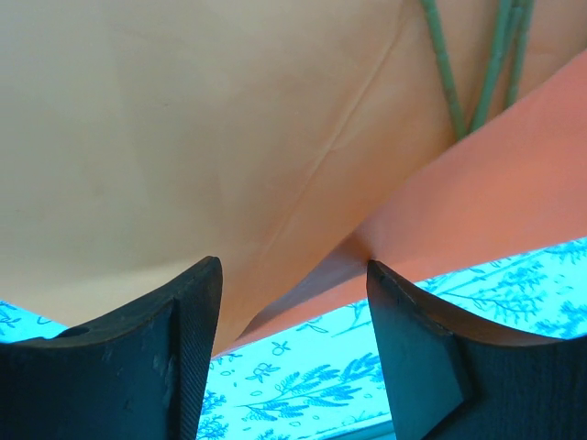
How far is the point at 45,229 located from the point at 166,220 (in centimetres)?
5.0

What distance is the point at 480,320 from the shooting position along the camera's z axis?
8.3cm

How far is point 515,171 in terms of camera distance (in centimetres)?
17.2

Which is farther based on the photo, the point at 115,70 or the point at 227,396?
the point at 227,396

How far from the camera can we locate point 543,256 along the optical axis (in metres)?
0.21

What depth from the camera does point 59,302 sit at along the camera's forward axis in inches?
6.45

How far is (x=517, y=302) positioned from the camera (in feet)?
0.72

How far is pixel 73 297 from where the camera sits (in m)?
0.17

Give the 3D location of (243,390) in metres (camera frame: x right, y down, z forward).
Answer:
(-0.026, 0.096, 0.202)

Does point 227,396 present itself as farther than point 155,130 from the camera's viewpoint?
Yes

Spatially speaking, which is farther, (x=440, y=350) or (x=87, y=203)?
(x=87, y=203)

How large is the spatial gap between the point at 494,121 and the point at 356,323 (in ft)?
0.41

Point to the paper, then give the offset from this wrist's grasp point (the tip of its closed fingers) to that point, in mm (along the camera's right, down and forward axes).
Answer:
(184,137), offset (-45, -53, 1)

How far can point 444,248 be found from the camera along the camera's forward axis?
0.18 m

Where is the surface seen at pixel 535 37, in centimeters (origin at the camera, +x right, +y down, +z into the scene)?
(11.3, -8.4, 16.3)

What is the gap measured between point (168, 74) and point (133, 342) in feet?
0.36

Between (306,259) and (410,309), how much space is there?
0.09 meters

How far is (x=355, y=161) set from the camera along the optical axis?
168 mm
